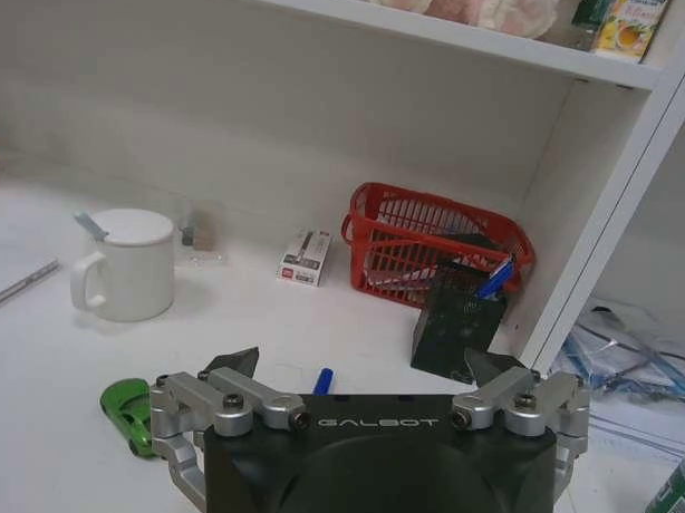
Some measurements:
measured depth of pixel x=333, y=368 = 46.5 cm
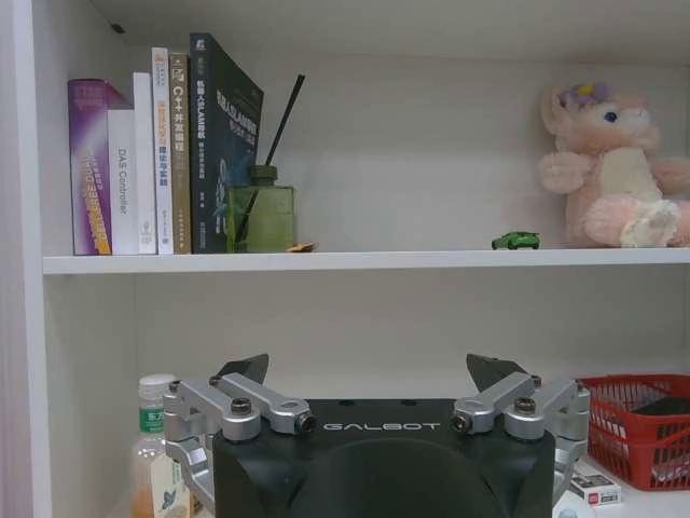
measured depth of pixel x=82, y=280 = 50.9 cm
